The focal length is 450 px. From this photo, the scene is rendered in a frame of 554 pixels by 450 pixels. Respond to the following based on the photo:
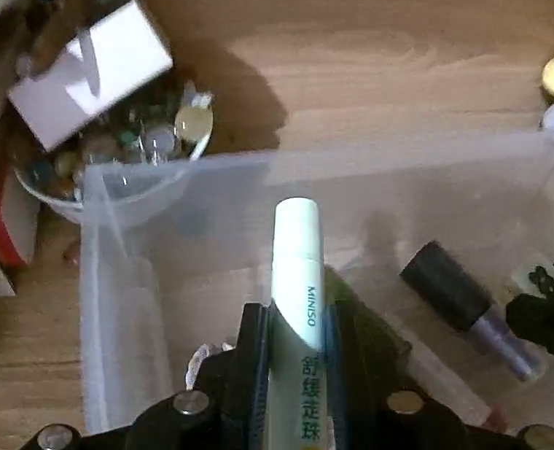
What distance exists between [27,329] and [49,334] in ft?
0.046

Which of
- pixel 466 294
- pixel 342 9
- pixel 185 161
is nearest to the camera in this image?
pixel 185 161

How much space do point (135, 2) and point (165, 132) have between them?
2.57 inches

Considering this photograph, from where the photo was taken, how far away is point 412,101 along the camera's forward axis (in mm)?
321

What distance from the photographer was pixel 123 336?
152 millimetres

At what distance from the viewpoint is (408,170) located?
20.3cm

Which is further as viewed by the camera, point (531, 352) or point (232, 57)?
point (232, 57)

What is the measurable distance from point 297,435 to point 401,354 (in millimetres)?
95

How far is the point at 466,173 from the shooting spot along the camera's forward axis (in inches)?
8.58

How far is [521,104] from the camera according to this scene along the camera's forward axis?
346 millimetres

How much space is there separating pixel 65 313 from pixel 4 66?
0.407 ft

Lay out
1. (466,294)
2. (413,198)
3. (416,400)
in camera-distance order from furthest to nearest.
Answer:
(413,198), (466,294), (416,400)

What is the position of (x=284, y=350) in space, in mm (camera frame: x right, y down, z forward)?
(2, 33, 115)

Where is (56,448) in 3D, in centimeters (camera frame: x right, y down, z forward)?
(-3.9, 3.9, 6.5)

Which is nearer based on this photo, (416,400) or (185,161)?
(416,400)

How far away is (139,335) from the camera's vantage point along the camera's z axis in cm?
17.8

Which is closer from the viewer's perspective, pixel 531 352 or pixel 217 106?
pixel 531 352

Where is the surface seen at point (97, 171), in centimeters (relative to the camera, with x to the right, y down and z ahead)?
(-7.0, -2.0, 16.3)

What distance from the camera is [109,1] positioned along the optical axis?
166 millimetres

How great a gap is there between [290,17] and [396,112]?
0.118 metres

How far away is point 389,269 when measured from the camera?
0.238 meters

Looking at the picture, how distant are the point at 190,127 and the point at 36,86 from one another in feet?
0.258

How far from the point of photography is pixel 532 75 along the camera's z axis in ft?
1.062
